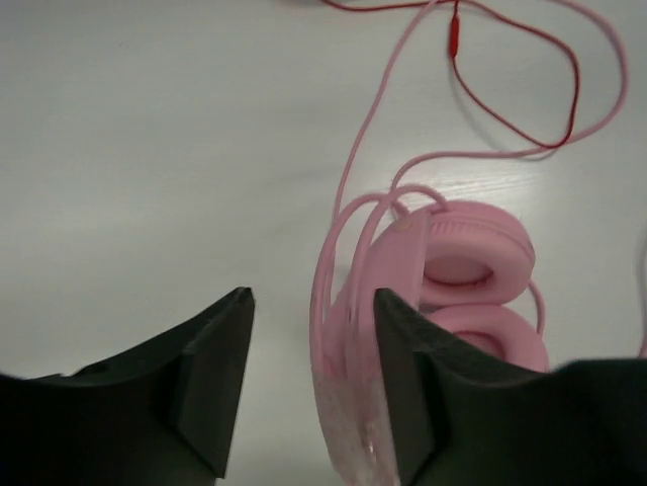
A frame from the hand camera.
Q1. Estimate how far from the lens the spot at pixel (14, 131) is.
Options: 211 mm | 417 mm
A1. 417 mm

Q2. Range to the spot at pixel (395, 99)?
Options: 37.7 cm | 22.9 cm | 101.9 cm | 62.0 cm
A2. 37.7 cm

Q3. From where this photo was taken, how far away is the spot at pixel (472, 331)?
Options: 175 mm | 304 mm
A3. 304 mm

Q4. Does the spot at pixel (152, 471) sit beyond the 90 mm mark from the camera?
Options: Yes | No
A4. No

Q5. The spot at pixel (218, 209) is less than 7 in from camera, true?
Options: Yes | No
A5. No

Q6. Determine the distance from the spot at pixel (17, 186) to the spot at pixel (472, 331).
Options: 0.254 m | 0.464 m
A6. 0.464 m

